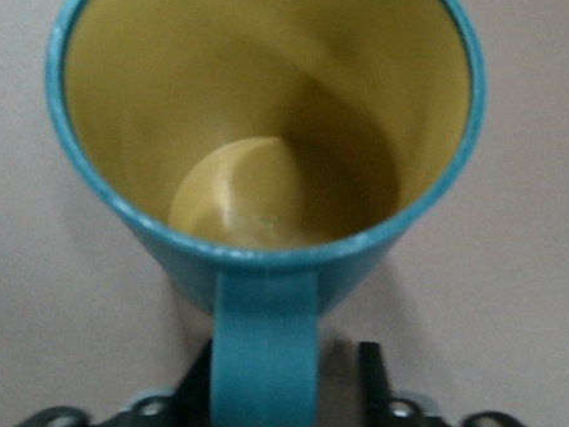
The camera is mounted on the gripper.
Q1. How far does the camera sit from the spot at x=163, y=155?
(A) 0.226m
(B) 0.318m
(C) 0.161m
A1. C

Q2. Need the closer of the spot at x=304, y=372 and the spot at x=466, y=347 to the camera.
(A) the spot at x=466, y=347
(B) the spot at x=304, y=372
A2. B

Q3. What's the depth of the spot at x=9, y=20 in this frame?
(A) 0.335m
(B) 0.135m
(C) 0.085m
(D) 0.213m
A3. D

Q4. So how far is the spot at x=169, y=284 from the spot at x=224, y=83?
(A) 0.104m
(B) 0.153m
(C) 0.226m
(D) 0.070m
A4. D

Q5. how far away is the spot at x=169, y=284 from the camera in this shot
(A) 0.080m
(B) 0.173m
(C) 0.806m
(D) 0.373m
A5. B

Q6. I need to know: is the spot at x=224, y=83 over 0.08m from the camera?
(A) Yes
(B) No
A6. A

